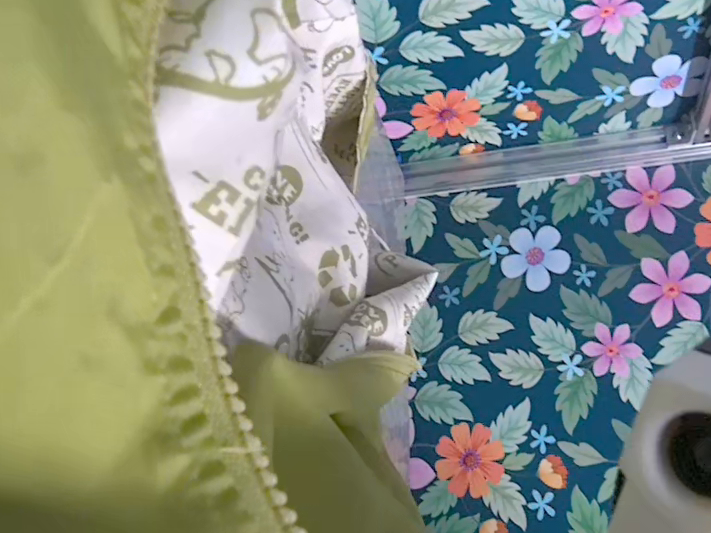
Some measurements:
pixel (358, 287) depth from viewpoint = 374 millimeters
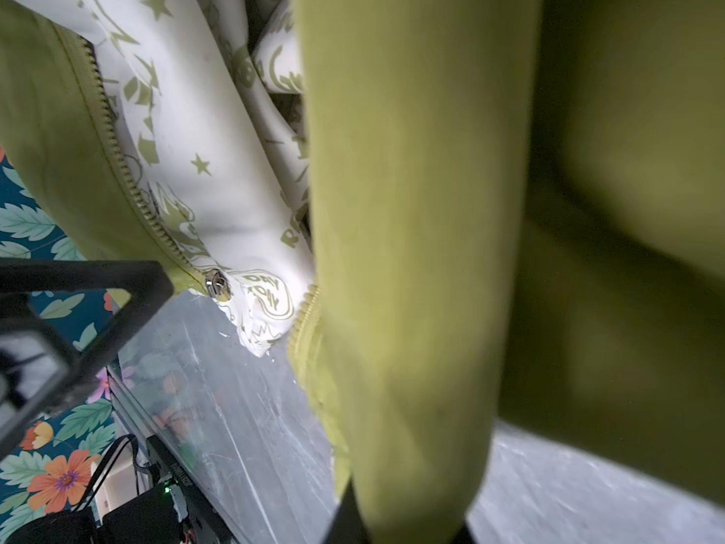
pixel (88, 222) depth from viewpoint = 202 millimeters
